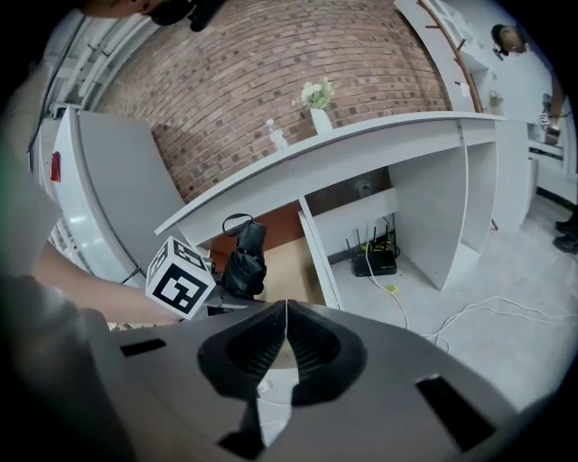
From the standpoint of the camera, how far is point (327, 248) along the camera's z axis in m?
0.859

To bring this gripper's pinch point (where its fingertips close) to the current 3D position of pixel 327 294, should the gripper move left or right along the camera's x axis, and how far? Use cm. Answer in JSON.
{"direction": "right", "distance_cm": 6.5}

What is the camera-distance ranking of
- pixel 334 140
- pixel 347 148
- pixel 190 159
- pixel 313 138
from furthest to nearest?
pixel 190 159, pixel 347 148, pixel 334 140, pixel 313 138

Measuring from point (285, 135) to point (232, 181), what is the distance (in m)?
0.629

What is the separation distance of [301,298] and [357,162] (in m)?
0.306

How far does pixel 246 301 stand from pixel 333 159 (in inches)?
11.31

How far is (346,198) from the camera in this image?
0.745m

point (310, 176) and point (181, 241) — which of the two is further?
point (181, 241)

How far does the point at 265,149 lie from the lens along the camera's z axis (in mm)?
669

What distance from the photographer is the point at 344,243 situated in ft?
2.759

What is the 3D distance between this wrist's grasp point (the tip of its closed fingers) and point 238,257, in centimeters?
10.4

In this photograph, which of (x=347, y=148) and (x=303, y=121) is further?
(x=303, y=121)

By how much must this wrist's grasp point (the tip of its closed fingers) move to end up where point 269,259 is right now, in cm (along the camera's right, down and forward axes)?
(-4.7, 2.4, 27.5)

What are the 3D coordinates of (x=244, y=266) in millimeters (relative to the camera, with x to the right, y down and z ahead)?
(-63, 49, 187)

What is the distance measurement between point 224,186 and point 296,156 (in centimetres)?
13.2

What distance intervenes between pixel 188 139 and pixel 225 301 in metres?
0.940

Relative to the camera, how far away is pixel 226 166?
701 millimetres

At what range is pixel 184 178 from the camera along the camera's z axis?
71.3 centimetres

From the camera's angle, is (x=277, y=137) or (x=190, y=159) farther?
(x=190, y=159)

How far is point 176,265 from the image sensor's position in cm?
12.6

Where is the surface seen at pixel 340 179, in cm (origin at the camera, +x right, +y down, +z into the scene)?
(10.1, -10.5, 24.9)

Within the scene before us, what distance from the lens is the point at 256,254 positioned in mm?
202

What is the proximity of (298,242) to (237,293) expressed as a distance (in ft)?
0.734

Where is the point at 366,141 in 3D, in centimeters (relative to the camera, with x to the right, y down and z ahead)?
(14.8, -17.3, 21.1)

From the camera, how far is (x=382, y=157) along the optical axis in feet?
0.735

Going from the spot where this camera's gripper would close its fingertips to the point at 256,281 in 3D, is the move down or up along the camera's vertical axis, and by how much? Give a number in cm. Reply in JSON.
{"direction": "down", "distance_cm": 2.1}

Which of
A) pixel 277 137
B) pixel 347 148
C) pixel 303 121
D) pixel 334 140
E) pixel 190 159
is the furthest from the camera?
pixel 190 159
